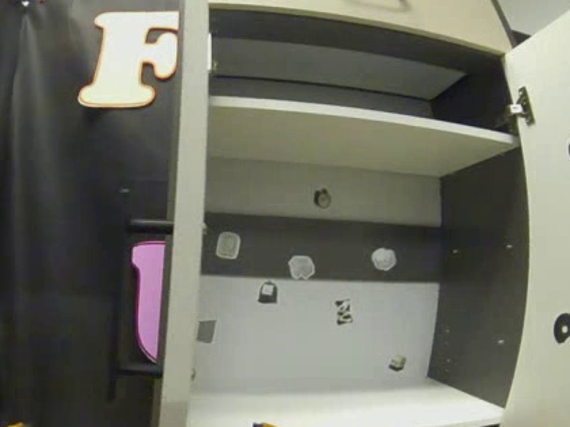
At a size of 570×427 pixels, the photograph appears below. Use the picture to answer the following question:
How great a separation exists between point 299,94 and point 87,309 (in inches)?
21.95

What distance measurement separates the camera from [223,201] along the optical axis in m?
0.622

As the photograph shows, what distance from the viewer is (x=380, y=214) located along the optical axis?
0.661 metres

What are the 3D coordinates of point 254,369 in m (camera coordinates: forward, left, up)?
(0.621, 0.035, -0.266)

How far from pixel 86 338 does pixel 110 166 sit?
1.212 ft

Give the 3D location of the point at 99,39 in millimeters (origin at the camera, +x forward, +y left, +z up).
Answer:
(755, 344, 409)

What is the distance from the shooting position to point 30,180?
0.700 meters

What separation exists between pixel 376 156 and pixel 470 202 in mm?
155

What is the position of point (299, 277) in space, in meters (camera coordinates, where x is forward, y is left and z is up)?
(0.636, -0.023, -0.105)

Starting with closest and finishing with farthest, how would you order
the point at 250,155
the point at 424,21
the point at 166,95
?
the point at 424,21 → the point at 250,155 → the point at 166,95

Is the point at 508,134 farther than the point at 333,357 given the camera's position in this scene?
No

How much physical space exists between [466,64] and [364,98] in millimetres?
192

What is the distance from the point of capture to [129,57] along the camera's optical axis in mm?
760

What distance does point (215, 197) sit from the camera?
0.621 metres

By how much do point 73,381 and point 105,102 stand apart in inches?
24.33

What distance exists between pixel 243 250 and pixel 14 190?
1.504 feet

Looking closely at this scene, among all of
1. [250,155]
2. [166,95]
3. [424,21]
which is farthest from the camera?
[166,95]

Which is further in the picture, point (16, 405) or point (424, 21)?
point (16, 405)

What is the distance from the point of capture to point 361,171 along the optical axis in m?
0.659

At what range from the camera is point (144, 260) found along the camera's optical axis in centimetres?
73.3

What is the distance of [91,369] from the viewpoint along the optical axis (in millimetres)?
700

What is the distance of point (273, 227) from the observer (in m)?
0.633
